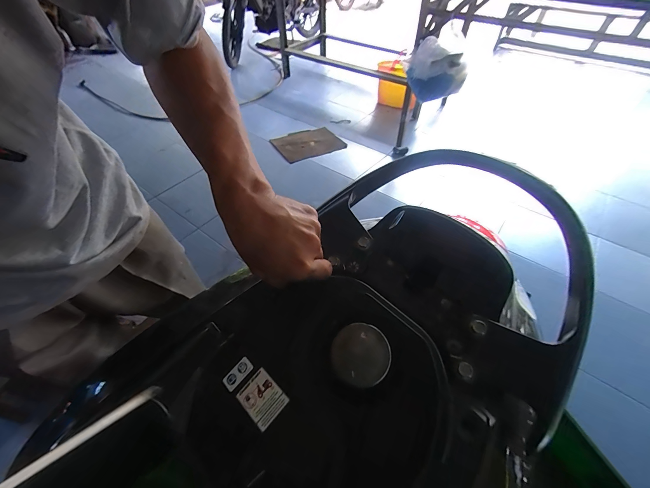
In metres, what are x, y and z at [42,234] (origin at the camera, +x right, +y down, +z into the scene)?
(-0.325, -0.011, 0.334)

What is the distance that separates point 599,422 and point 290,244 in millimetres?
1359

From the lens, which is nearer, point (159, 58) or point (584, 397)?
point (159, 58)

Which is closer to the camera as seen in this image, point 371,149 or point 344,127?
point 371,149

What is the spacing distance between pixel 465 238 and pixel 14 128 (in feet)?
1.30

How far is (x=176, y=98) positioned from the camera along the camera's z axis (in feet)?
0.90

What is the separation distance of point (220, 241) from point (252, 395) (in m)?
1.28

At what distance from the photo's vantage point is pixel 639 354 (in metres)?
1.04

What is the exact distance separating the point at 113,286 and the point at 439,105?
268.7 centimetres

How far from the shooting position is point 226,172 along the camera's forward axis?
0.847ft

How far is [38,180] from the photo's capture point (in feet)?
0.77

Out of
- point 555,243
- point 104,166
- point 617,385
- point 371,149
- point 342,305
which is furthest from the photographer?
point 371,149

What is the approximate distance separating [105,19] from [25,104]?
4.92 inches

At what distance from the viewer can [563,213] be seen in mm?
284

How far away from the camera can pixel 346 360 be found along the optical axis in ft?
0.87

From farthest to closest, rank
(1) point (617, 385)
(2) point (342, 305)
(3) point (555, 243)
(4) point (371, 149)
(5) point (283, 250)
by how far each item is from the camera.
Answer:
(4) point (371, 149), (3) point (555, 243), (1) point (617, 385), (2) point (342, 305), (5) point (283, 250)

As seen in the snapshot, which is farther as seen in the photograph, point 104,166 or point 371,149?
point 371,149

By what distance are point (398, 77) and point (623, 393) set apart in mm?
2249

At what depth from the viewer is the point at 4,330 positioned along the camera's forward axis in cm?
36.9

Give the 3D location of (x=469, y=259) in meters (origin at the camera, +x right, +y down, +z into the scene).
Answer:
(0.161, 0.017, 0.323)

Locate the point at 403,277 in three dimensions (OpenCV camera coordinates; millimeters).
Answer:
(91, 39, 333)

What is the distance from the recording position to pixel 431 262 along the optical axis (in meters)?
0.33

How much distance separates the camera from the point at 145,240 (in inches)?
19.27
